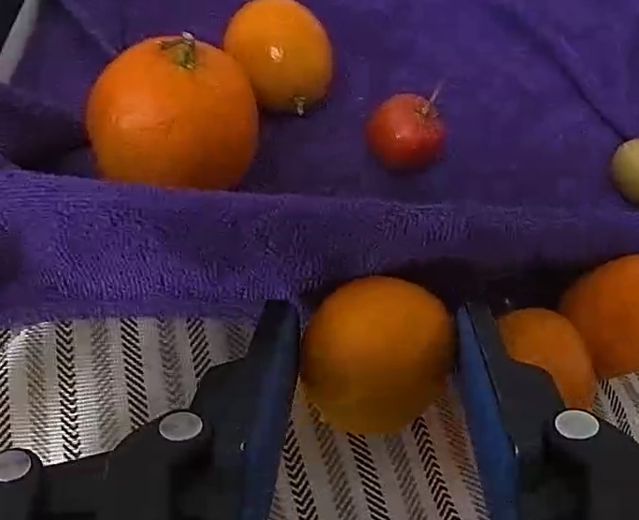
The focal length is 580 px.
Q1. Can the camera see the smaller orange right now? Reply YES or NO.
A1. YES

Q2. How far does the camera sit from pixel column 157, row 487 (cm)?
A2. 7.1

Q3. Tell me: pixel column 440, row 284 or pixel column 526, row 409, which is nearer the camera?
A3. pixel column 526, row 409

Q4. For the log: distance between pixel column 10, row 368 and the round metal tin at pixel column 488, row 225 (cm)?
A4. No round metal tin in this image

